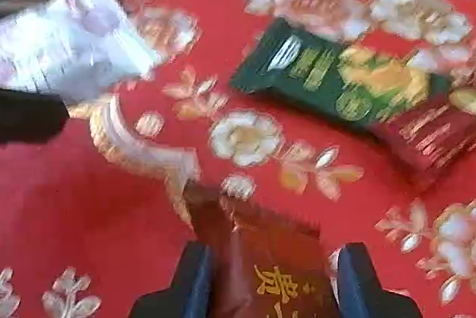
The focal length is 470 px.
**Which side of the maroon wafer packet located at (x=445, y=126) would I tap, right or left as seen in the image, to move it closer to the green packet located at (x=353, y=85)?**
Right

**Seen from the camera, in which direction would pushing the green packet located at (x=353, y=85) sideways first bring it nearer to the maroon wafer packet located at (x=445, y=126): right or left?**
Right

